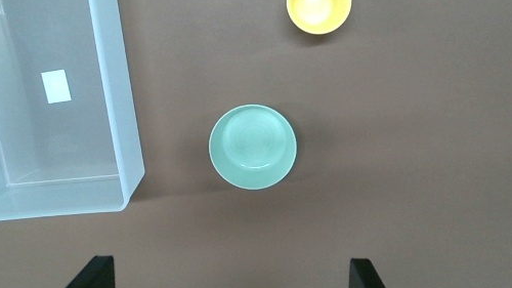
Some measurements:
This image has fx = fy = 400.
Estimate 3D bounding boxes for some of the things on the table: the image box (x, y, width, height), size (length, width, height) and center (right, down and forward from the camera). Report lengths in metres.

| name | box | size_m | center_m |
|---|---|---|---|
| teal bowl | [209, 105, 88, 85] | [0.122, 0.117, 0.020] | [-0.004, 0.004, 0.578] |

